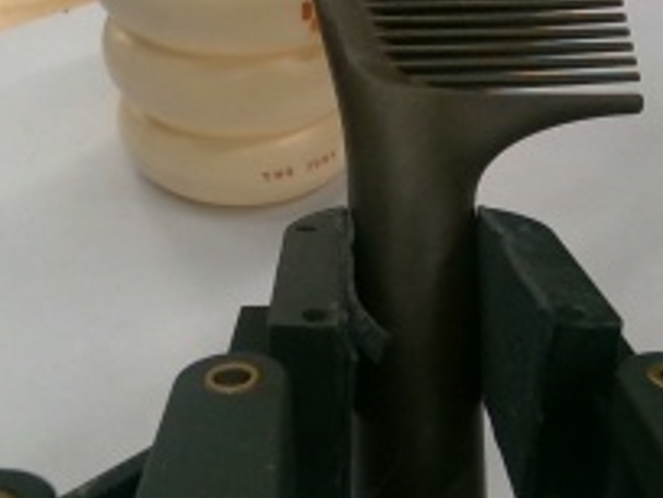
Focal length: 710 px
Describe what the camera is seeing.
A dark gripper is holding a dark comb-like object by its thick handle, with the teeth pointing to the right. Behind it, a cream-coloured object with rounded, stacked rings and small reddish lettering stands on a white surface.

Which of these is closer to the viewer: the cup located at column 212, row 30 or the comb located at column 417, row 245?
comb

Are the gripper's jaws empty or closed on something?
They are closed on something, gripping a dark handle.

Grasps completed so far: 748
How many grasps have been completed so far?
748 grasps

